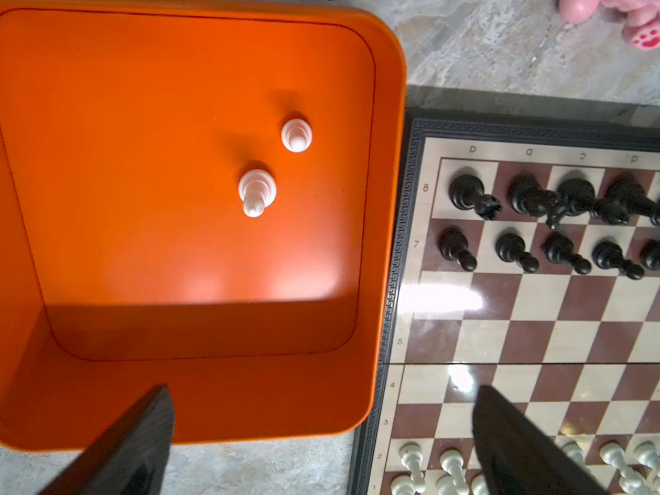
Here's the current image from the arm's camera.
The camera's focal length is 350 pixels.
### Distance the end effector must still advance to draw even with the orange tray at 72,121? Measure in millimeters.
about 110 mm

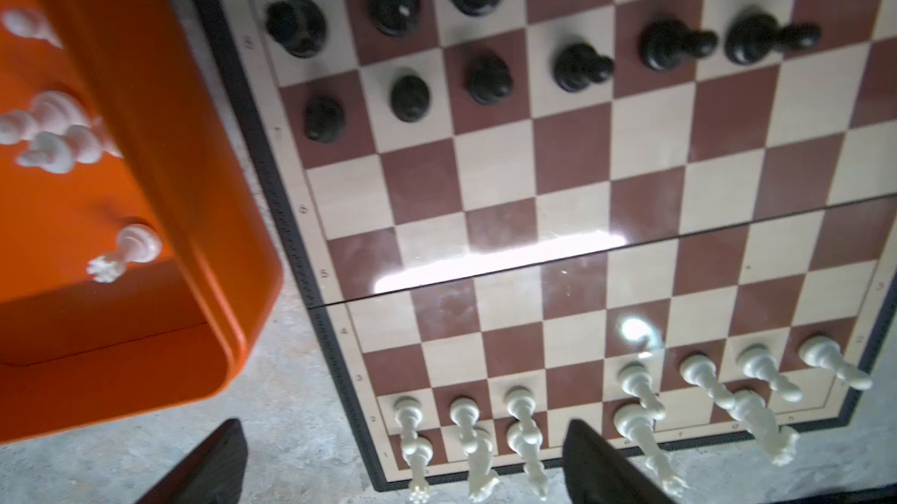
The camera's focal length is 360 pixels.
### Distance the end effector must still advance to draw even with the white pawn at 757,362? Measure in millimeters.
about 72 mm

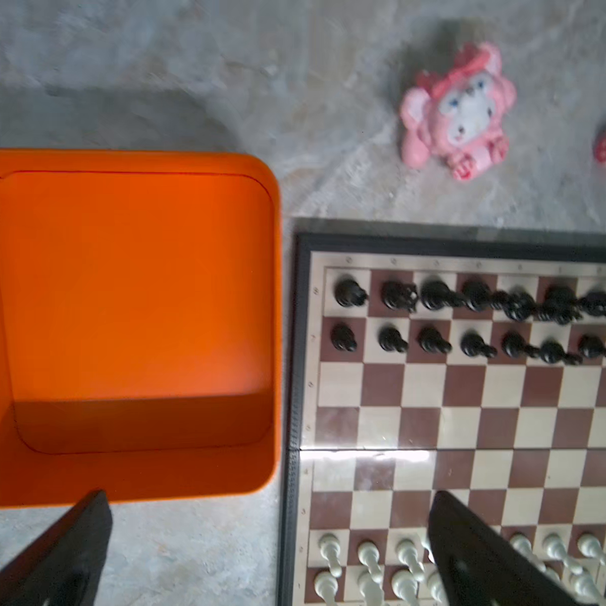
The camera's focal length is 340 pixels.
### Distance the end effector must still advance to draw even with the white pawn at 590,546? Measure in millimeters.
about 100 mm

